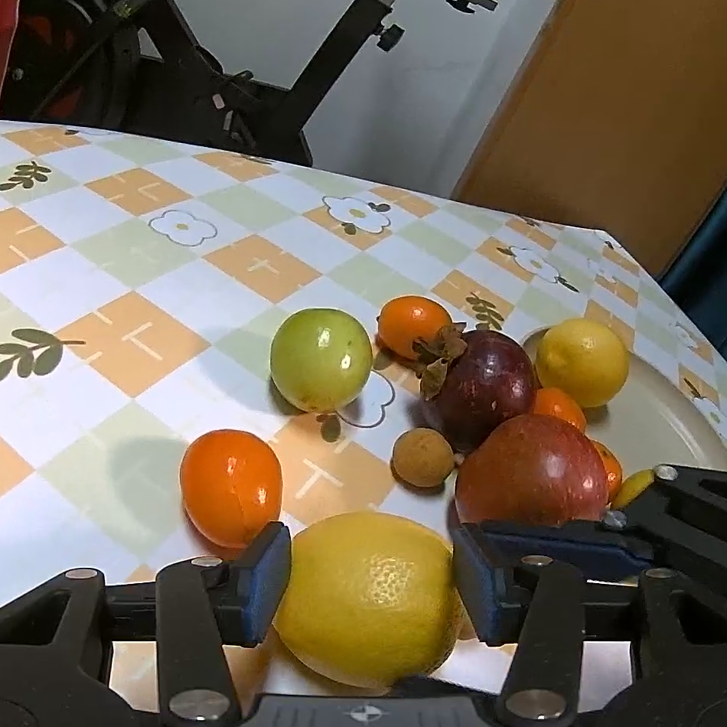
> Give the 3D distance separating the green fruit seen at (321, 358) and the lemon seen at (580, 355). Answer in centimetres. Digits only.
16.3
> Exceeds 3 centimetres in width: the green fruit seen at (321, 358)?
yes
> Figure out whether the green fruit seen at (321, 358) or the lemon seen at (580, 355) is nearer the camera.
green fruit
